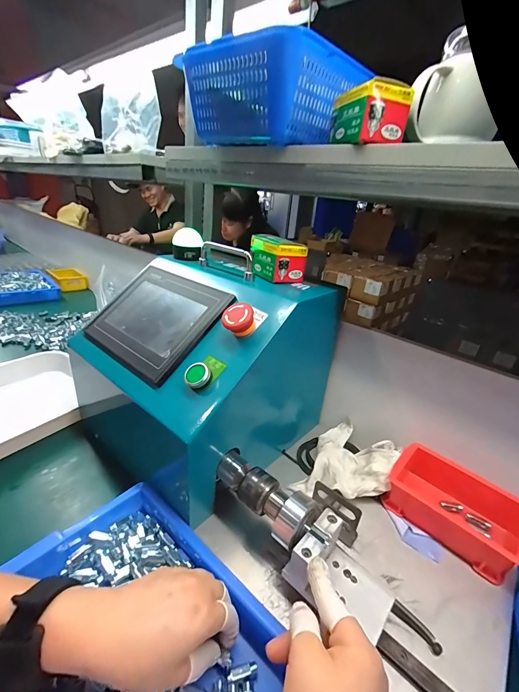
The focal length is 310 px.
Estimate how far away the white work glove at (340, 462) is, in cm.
46.6
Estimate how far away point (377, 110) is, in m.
0.323
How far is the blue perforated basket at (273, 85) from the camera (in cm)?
40.8
